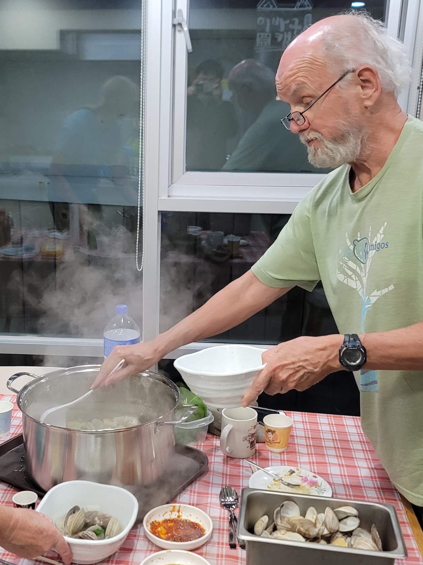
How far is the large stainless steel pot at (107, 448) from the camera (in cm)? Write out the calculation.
Edges: (16, 401), (178, 401)
True size: about 33.8 cm
Size in pixels = 178 - 16 = 162 px
Focal length: about 630 px
Depth = focal length * true size / size in pixels = 630 * 33.8 / 162 = 131.4 cm
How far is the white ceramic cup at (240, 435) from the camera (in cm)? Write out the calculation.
Edges: (238, 407), (238, 458)
True size: about 12.8 cm
Size in pixels = 458 - 407 = 51 px
Depth = focal length * true size / size in pixels = 630 * 12.8 / 51 = 158.1 cm
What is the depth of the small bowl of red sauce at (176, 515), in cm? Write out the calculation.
Edges: (143, 524), (212, 528)
True size: about 14.1 cm
Size in pixels = sqrt((212 - 143)^2 + (528 - 524)^2) = 69 px
Depth = focal length * true size / size in pixels = 630 * 14.1 / 69 = 128.7 cm
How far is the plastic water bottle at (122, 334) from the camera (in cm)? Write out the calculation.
Edges: (126, 305), (106, 357)
True size: about 21.8 cm
Size in pixels = sqrt((126 - 106)^2 + (357 - 305)^2) = 56 px
Depth = focal length * true size / size in pixels = 630 * 21.8 / 56 = 245.2 cm
